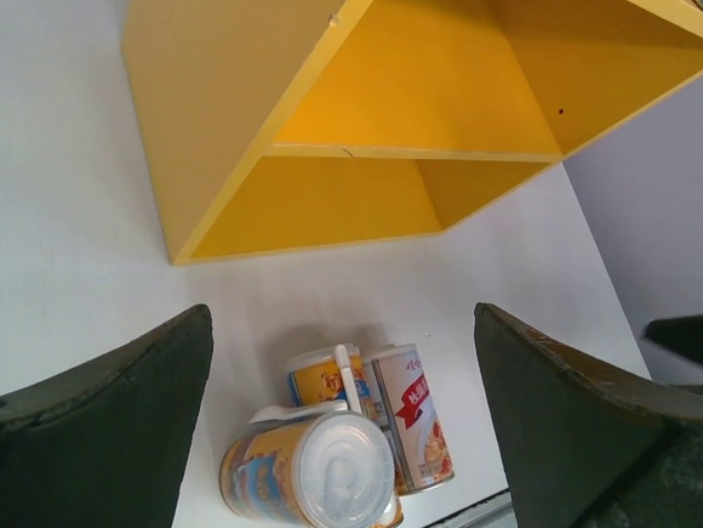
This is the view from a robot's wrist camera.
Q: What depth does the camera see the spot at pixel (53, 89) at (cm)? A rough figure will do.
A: About 41 cm from the camera.
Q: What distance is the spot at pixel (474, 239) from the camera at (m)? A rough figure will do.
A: The camera is 0.64 m from the spot at pixel (474, 239).
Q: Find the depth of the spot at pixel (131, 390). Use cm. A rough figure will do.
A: It's roughly 9 cm from the lens.
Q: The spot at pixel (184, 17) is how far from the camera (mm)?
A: Depth: 322 mm.
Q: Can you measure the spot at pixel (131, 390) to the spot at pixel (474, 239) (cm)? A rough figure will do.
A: Estimated: 59 cm.
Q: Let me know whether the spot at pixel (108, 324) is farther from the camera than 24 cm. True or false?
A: True.
